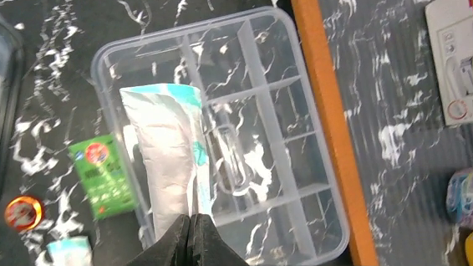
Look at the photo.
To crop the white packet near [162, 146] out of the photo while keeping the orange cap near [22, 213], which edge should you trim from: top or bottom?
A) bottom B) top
B) top
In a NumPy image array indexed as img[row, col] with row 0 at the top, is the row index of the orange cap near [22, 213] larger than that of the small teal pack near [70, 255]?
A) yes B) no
B) no
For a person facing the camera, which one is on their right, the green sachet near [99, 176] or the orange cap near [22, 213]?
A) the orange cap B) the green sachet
A) the orange cap
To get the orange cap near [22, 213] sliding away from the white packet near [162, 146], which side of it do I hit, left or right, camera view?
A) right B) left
A) right
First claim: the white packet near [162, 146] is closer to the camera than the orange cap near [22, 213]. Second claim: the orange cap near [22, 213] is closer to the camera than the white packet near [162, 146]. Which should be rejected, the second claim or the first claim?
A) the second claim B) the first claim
A) the second claim
